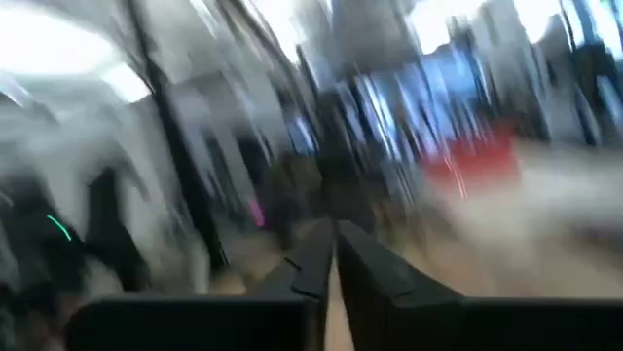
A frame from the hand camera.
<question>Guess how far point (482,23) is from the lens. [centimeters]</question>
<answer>174.4 cm</answer>
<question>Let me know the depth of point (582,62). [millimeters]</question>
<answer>1720 mm</answer>
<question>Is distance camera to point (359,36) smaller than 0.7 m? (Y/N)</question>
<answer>N</answer>
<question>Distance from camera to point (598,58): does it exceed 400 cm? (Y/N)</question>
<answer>N</answer>
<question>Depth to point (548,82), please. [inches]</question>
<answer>69.2 in</answer>
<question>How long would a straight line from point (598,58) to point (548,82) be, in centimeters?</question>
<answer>25.9 cm</answer>
